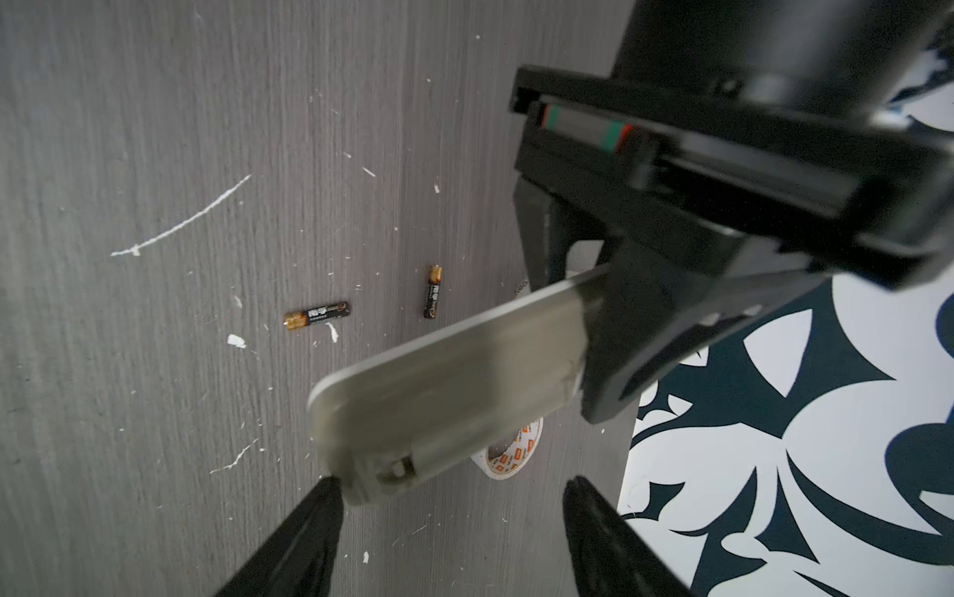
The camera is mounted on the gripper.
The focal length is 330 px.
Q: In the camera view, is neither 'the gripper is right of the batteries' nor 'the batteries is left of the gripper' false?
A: yes
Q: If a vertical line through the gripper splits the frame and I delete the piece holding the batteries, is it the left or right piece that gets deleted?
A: left
